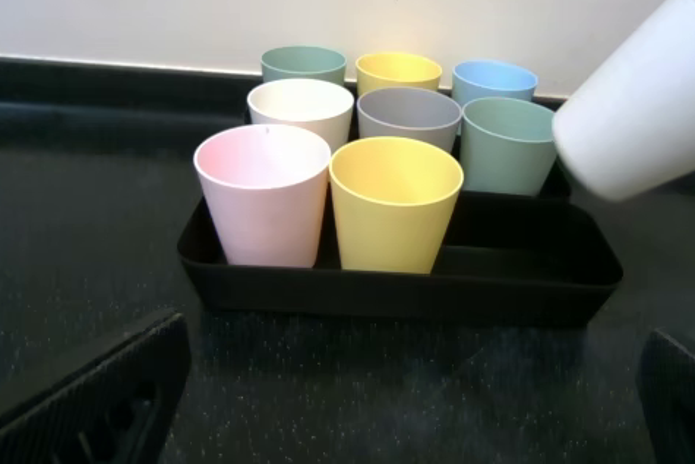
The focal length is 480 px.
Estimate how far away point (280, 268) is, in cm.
25.8
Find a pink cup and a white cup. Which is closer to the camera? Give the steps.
Pink cup: at (264, 189), depth ≈ 24.1 cm
White cup: at (675, 95), depth ≈ 18.4 cm
Compare the depths: 18.4 < 24.1
Closer: white cup
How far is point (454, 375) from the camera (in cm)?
25.9
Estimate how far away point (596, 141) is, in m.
0.213
